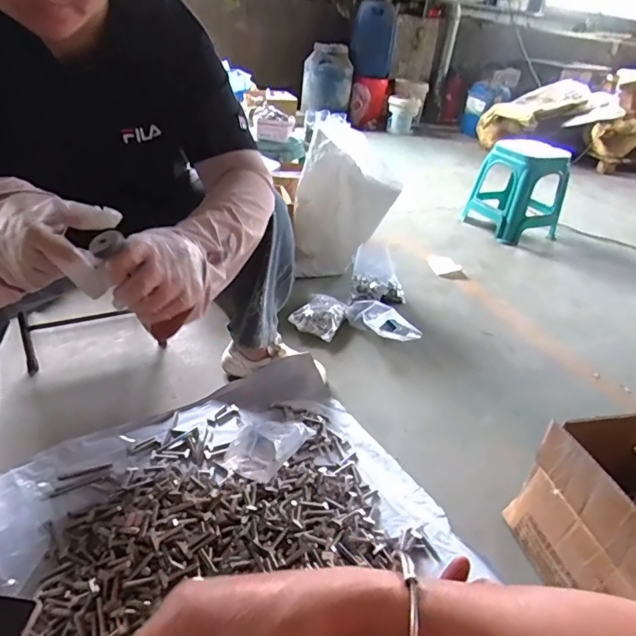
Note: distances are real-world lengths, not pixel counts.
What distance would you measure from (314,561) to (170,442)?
0.418m

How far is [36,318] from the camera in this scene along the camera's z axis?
52.40 inches

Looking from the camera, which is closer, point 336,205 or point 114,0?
point 114,0

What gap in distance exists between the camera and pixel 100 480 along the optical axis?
0.884 m

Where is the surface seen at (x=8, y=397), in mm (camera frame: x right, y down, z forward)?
(-707, 182, 1063)

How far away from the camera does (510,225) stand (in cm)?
212.9

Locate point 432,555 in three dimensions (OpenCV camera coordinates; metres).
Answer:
(0.201, 0.419, 0.820)

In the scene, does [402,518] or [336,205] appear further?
[336,205]

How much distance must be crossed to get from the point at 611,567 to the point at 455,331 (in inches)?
34.93

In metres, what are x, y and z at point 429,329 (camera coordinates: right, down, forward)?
(0.348, 0.036, 1.455)

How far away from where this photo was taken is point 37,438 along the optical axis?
964 mm

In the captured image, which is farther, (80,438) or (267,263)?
(80,438)

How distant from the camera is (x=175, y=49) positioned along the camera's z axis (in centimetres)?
70.1

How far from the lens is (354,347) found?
4.403 feet

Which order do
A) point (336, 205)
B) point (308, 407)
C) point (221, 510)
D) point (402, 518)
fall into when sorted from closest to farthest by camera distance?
point (221, 510) < point (402, 518) < point (308, 407) < point (336, 205)

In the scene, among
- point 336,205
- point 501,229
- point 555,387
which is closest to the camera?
point 555,387

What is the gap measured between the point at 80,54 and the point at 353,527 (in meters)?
0.871

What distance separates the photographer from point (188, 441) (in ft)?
3.229

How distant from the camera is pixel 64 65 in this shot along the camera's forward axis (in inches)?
26.53

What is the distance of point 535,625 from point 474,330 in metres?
1.318

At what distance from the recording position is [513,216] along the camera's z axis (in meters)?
2.115

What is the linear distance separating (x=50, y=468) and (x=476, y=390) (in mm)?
975

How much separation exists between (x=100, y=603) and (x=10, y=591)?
16.4 cm
